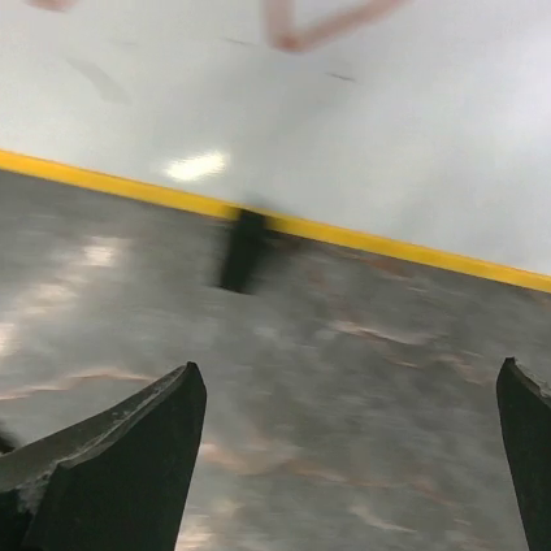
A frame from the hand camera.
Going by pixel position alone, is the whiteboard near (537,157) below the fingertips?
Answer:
No
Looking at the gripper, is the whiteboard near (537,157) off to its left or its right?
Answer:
Right
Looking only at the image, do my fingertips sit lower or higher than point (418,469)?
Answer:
Higher
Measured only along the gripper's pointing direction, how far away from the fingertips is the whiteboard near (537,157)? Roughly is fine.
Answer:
~2 inches
